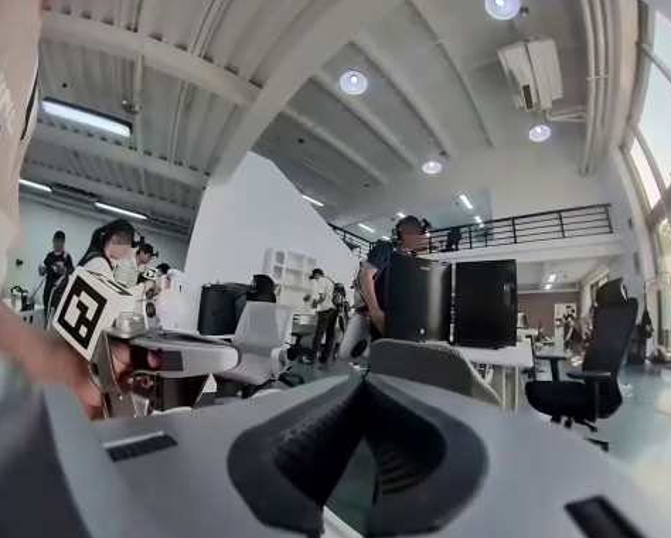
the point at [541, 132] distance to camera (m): 2.8
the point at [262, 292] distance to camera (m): 1.9
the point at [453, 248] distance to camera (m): 5.7
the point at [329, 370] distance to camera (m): 2.9
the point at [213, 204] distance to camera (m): 2.5
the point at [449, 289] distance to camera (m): 1.1
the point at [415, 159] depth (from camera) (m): 6.2
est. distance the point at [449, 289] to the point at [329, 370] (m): 2.4
